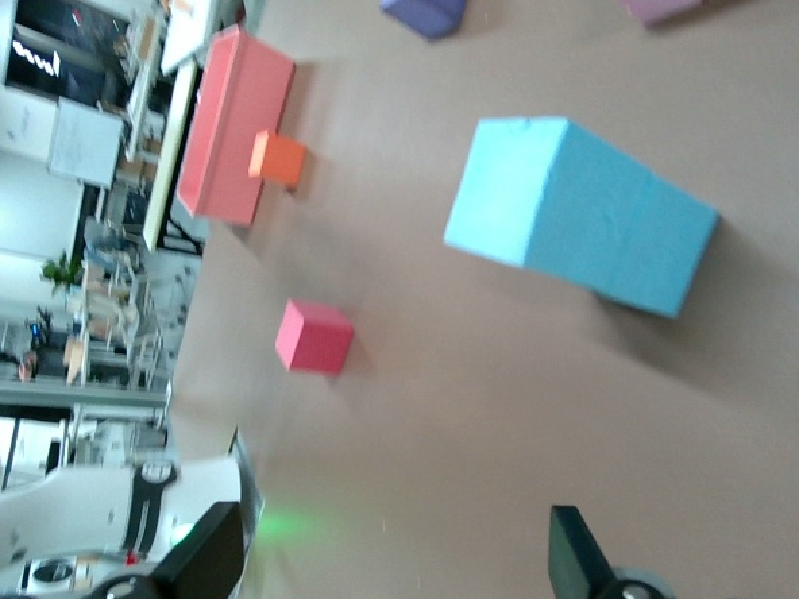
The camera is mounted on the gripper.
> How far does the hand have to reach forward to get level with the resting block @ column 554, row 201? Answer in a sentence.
The resting block @ column 554, row 201 lies ahead of the gripper tips, along the gripper axis, by 5.9 cm.
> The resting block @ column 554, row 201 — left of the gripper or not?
No.
